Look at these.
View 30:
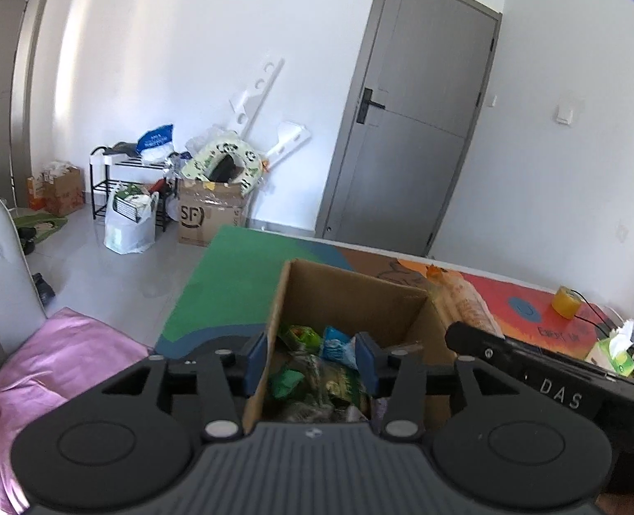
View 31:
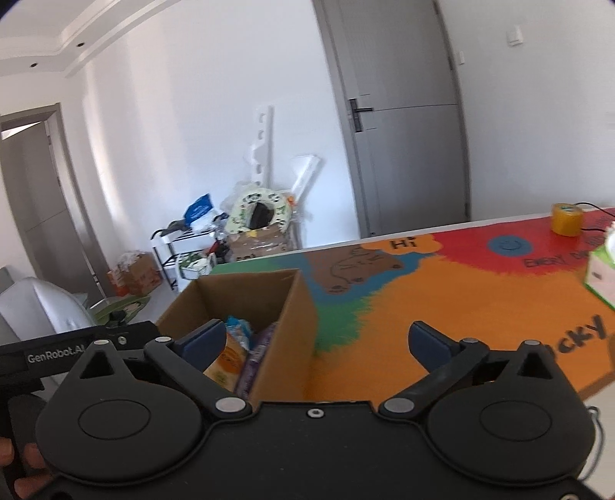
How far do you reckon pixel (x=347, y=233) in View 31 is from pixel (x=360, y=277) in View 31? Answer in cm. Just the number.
159.5

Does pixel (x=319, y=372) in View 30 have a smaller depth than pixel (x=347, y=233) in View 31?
yes

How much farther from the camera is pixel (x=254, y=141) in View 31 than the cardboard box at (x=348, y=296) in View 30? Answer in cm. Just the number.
151.6

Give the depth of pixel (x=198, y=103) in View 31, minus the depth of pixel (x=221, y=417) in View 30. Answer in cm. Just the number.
166.5

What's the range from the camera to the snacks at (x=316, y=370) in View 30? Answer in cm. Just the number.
25.1

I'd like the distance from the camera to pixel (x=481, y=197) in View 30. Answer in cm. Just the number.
161.4

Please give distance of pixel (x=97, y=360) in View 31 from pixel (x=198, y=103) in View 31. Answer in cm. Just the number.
214.3

